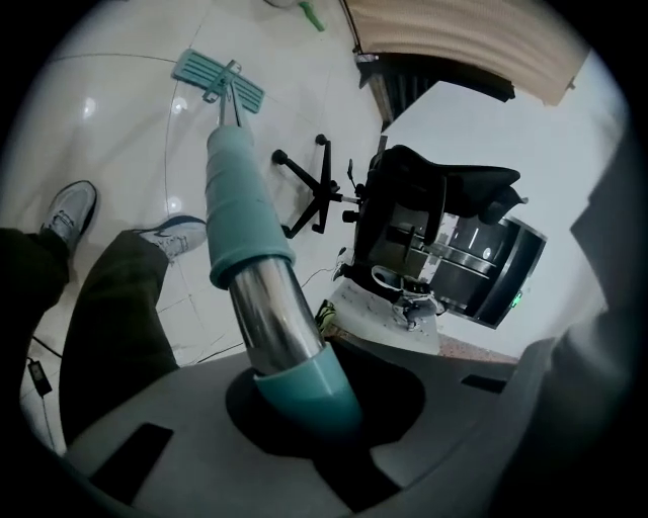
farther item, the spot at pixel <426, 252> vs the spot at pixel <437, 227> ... The spot at pixel <426, 252>.
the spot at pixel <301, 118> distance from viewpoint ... 0.62 metres.
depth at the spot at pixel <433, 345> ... 1.92 metres.
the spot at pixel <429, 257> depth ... 2.59 metres.
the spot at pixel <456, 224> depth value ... 2.20 metres.
